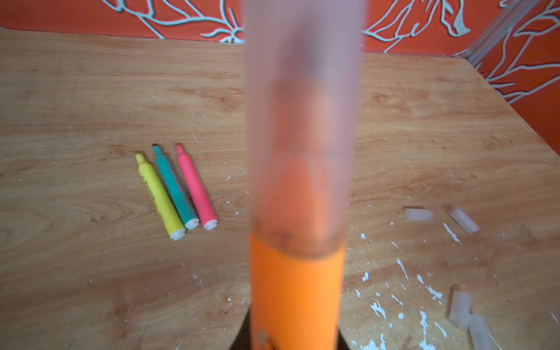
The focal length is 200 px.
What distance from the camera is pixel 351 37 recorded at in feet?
0.199

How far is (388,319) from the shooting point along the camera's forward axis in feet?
0.265

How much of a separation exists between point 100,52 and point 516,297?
0.708 meters

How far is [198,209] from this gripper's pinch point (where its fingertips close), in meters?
0.165

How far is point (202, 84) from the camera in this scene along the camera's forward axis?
13.42 inches

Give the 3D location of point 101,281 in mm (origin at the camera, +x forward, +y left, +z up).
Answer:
(190, 178, -102)

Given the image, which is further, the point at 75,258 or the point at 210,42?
the point at 210,42

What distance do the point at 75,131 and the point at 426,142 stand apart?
1.809 feet

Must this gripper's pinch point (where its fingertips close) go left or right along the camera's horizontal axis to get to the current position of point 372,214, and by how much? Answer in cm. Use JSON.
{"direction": "right", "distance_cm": 12.3}

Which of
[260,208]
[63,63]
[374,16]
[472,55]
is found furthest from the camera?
[472,55]

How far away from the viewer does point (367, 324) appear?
0.689 ft

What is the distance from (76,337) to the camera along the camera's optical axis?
0.170 m

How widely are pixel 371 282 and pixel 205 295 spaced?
18.5 centimetres

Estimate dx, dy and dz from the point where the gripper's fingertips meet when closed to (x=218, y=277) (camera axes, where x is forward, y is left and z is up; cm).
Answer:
(11.4, 7.0, -5.7)

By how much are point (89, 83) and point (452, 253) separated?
578 millimetres

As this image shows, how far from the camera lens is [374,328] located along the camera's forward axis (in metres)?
0.209

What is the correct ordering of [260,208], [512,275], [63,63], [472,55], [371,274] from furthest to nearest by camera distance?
[472,55] → [63,63] → [512,275] → [371,274] → [260,208]

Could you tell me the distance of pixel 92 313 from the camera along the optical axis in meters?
0.178

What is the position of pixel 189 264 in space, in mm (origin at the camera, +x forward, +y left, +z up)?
(209, 101, -95)

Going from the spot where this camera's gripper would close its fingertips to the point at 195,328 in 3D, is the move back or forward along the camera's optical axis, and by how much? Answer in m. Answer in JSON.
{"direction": "forward", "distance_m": 0.091}

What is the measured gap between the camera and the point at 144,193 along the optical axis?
9.29 inches

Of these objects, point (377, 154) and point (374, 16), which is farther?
point (374, 16)

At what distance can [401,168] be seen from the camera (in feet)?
1.069

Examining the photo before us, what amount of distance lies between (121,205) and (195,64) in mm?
261

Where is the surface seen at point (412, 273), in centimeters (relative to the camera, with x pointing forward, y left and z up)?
(24.4, -15.8, -12.2)

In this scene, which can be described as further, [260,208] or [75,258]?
[75,258]

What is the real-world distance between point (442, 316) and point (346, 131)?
281 mm
